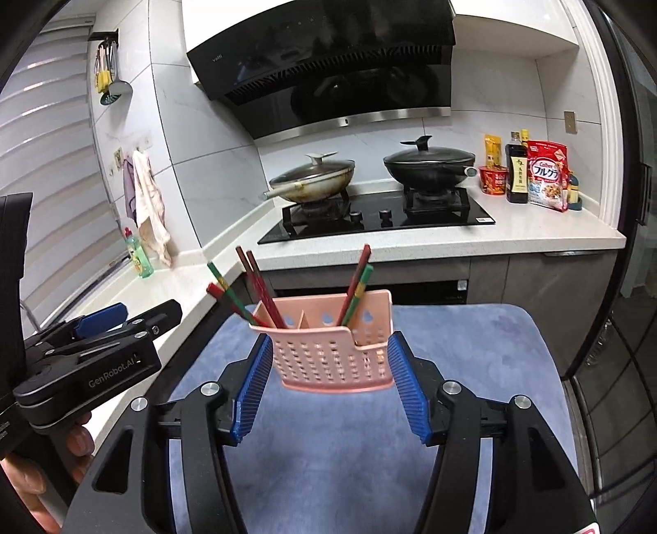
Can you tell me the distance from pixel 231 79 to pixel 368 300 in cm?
89.7

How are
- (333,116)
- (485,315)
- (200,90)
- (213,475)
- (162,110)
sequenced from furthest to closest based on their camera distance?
(333,116) → (200,90) → (162,110) → (485,315) → (213,475)

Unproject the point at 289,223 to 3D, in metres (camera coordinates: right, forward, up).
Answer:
(-0.147, 0.901, 0.190)

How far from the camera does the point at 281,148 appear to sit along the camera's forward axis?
1.10 meters

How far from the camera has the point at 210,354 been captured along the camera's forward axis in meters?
0.49

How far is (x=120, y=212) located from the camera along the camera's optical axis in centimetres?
77.9

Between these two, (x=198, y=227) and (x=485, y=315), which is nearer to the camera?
(x=485, y=315)

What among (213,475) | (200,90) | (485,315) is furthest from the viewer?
(200,90)

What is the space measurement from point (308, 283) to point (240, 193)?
54.7cm

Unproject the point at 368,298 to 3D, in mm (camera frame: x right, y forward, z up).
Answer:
(50, 336, -30)

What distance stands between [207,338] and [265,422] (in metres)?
0.35

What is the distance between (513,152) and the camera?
639mm

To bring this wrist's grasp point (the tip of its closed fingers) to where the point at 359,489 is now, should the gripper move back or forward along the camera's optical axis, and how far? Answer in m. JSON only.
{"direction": "forward", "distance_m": 0.100}

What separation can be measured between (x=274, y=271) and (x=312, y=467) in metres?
0.57

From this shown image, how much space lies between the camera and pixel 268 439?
1.020 feet

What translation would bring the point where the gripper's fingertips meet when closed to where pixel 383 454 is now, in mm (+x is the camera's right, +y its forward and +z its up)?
(68, 138, -194)

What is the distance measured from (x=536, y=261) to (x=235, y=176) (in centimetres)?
112.9

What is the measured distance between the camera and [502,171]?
76.9cm

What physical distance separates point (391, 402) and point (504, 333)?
0.25m

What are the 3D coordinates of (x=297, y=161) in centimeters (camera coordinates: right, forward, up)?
(-15.5, 112.3, 54.6)

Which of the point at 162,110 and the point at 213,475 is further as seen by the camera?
the point at 162,110

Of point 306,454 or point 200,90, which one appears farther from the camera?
point 200,90

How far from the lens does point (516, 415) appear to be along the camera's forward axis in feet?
0.19

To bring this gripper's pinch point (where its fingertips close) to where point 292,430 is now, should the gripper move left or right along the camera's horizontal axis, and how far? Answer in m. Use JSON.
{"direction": "left", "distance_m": 0.057}

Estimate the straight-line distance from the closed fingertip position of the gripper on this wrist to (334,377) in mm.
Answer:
247

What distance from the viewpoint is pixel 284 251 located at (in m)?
0.73

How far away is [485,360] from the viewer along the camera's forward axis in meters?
0.35
